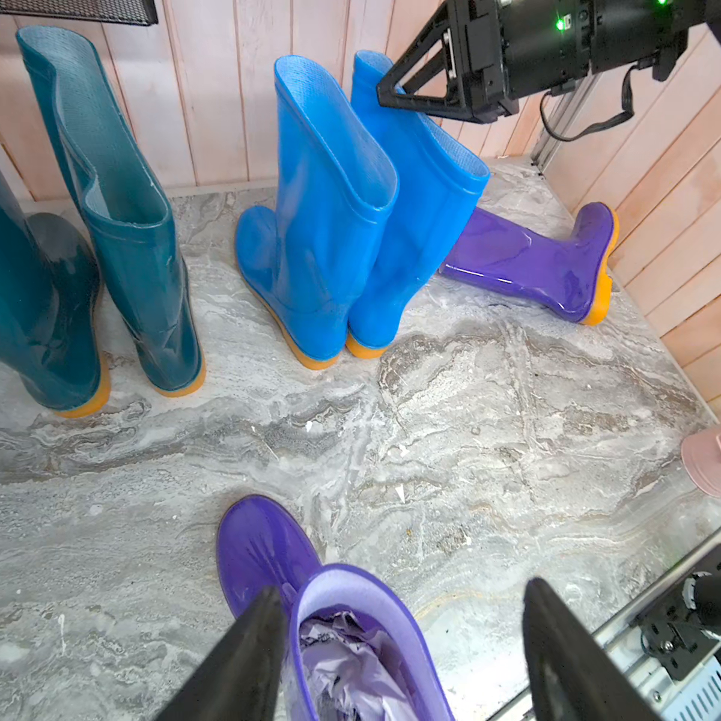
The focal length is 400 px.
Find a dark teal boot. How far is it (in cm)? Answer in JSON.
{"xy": [116, 191], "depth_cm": 23.9}
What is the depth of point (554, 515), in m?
0.512
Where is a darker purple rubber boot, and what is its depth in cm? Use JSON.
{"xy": [264, 547], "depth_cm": 36.3}
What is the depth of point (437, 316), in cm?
59.9
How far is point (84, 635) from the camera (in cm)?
34.2
